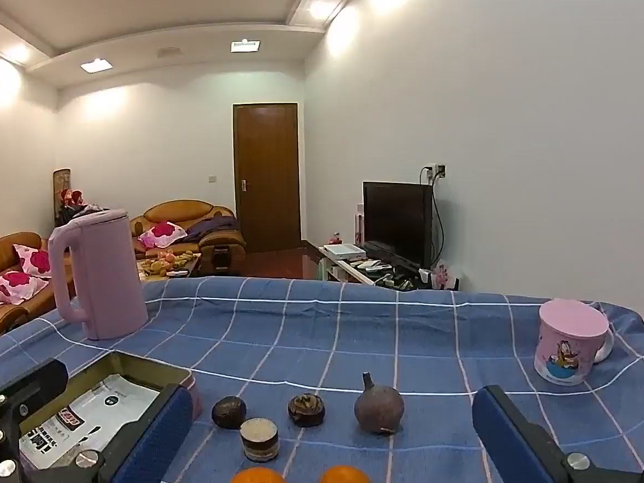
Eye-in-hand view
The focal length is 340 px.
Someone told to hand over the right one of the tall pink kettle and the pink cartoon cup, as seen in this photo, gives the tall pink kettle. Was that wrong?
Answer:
yes
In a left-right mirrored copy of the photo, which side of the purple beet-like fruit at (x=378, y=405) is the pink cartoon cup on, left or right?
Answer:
left
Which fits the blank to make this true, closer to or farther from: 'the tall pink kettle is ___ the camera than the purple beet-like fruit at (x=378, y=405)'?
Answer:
farther from
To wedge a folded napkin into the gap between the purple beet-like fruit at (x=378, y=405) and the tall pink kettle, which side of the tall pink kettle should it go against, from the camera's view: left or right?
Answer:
right
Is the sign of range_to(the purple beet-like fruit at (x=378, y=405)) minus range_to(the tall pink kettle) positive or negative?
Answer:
negative
